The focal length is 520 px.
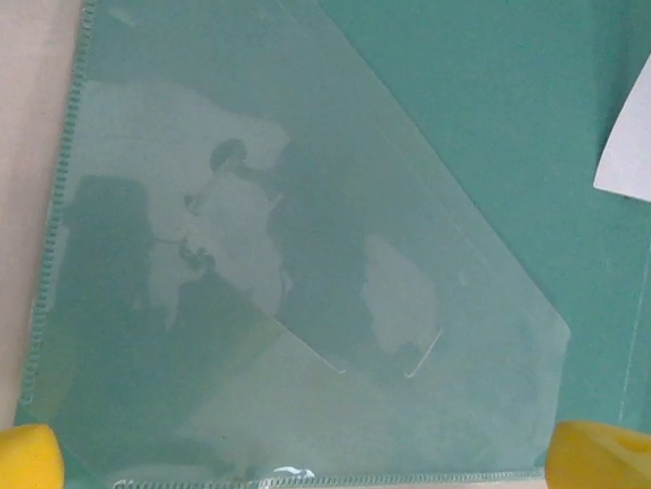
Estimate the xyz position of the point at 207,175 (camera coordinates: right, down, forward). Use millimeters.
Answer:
(-33, -19, 144)

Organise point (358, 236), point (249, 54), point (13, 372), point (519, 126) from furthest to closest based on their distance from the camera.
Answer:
1. point (519, 126)
2. point (358, 236)
3. point (249, 54)
4. point (13, 372)

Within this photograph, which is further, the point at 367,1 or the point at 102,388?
the point at 367,1

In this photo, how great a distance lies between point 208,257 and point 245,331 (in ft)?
0.08

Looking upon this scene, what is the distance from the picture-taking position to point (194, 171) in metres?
0.14

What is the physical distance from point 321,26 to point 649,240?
17.1 centimetres

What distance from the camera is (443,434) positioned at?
189 mm

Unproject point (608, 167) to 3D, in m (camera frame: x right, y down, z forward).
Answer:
(0.113, -0.031, 0.213)

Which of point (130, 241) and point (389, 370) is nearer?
point (130, 241)

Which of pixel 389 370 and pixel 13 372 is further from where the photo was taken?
pixel 389 370

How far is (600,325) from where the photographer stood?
0.723 ft

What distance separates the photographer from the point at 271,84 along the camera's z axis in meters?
0.15

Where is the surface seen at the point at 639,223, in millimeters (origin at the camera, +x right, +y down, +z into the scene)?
(133, -9, 225)

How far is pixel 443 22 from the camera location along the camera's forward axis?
0.570ft

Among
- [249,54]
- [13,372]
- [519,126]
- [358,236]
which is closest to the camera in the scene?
[13,372]

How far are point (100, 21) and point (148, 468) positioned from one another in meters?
0.12

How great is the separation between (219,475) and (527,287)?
0.427ft

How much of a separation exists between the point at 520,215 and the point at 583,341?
64 mm

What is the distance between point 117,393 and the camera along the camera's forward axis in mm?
137

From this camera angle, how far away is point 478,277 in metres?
0.19

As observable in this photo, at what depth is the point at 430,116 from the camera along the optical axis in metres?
0.17

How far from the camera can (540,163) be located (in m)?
0.20

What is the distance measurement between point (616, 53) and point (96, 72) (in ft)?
0.64
